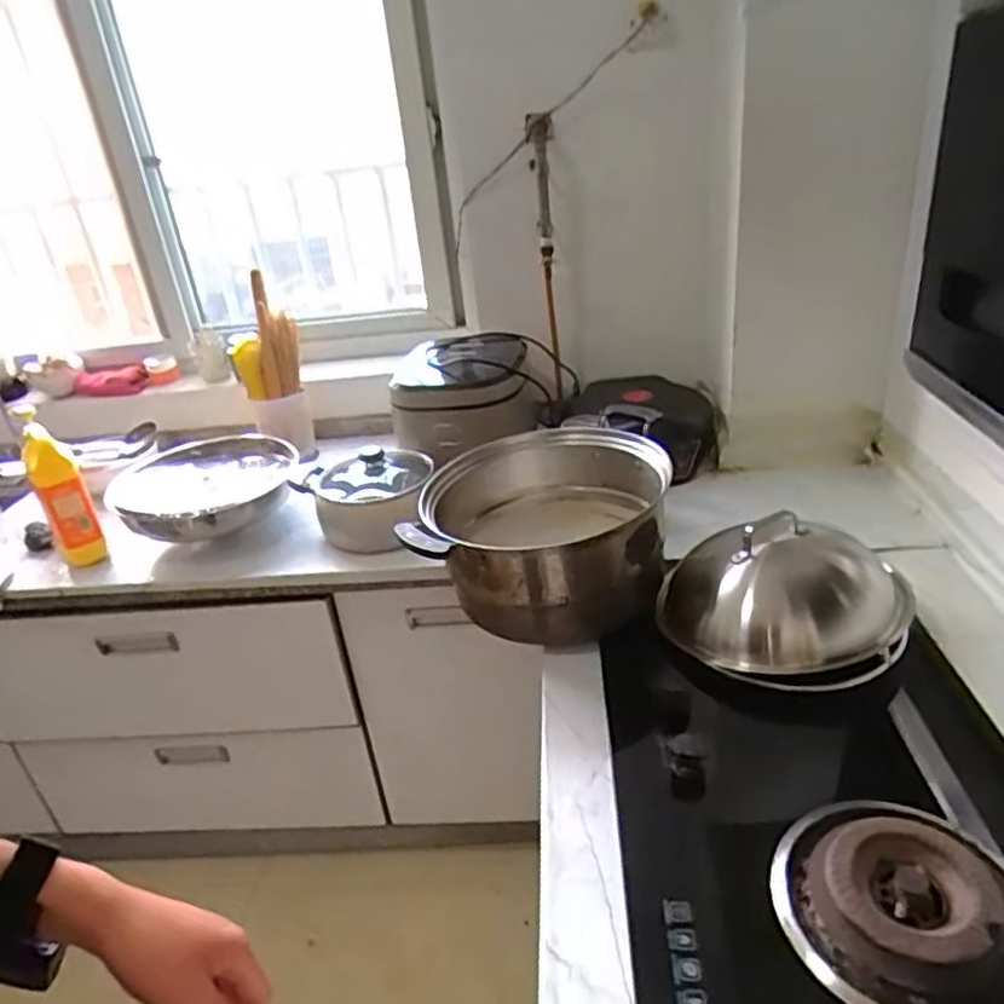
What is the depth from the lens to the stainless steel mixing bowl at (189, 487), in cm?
142.6
